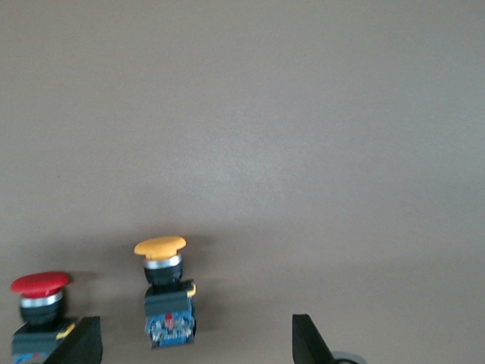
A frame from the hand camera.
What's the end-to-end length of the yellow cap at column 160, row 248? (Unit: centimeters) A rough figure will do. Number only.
4
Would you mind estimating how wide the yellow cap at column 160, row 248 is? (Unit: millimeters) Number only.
18
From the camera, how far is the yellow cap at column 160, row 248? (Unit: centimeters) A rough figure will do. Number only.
25
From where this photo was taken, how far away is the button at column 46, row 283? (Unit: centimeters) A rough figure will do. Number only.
24
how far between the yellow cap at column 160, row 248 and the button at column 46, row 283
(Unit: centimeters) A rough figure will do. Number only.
9
